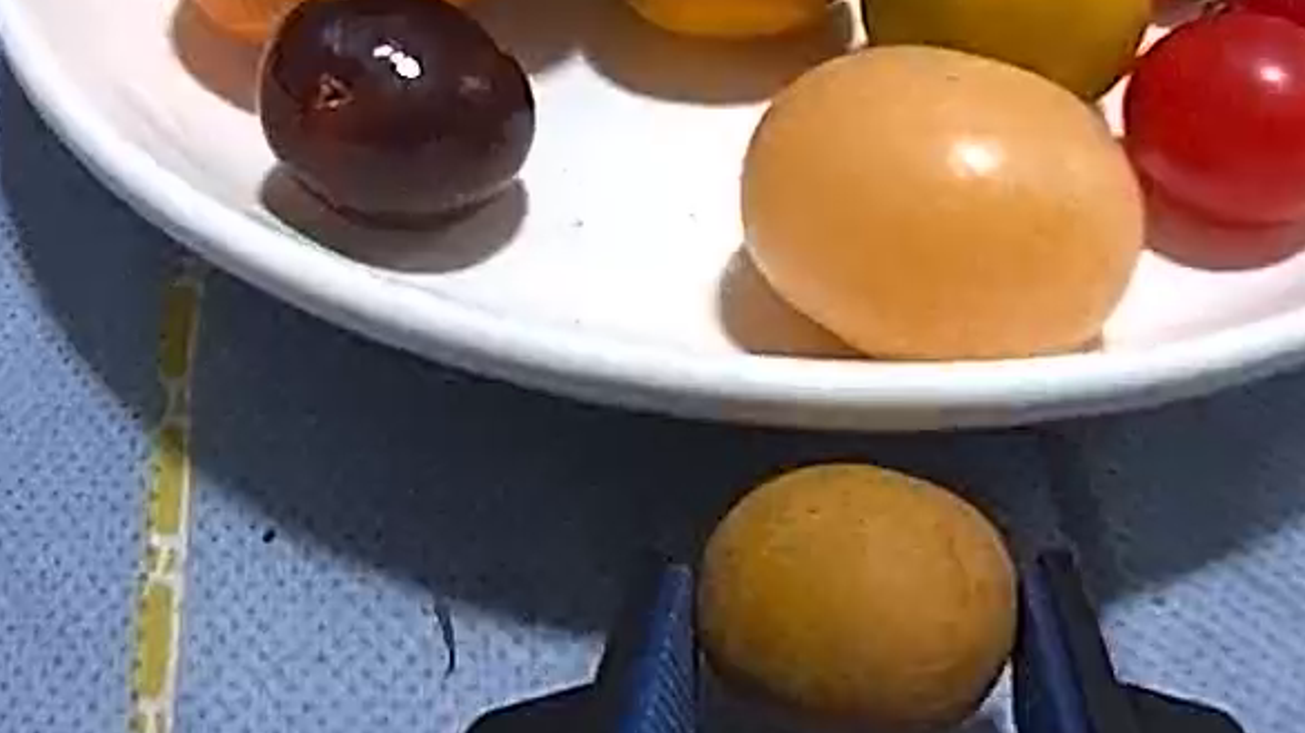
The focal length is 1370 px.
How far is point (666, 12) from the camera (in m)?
0.177
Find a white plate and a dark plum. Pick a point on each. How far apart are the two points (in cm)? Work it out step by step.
White plate: at (602, 284), depth ≈ 15.8 cm
Dark plum: at (393, 103), depth ≈ 14.2 cm
Offset in the image plane ≈ 2.9 cm
Depth offset = 15.8 - 14.2 = 1.6 cm
Total distance = sqrt(offset in the image plane^2 + depth offset^2) = sqrt(2.9^2 + 1.6^2) = 3.3 cm
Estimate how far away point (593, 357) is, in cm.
11.7
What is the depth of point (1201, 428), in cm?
16.7
